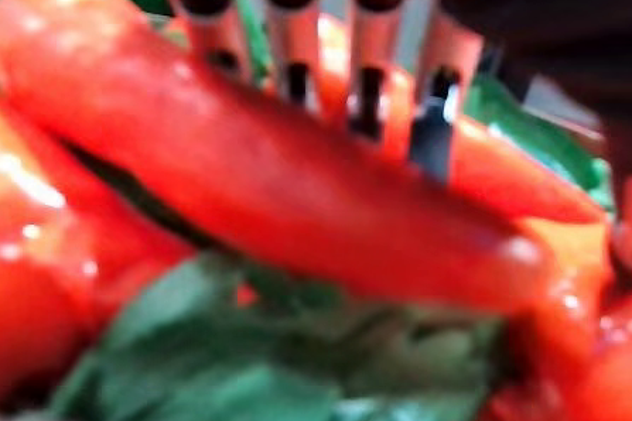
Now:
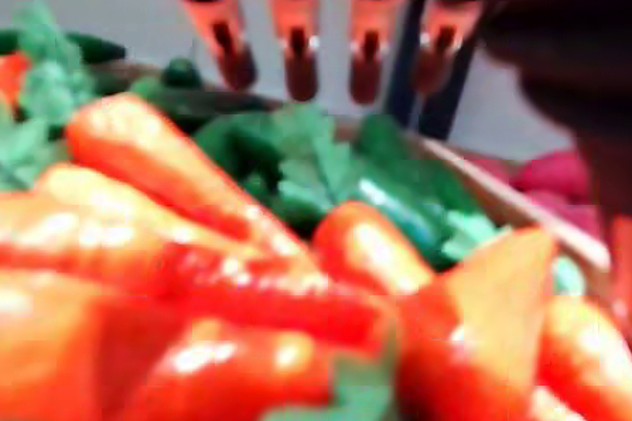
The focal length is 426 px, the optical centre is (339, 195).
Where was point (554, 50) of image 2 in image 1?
on the gripper
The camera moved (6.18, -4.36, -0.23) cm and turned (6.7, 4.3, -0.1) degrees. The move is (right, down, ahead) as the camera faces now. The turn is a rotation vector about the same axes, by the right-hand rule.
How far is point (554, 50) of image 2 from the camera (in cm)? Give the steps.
Match in image 1: it moves with the camera, so can't triangulate
Estimated depth ≈ 6.8 cm
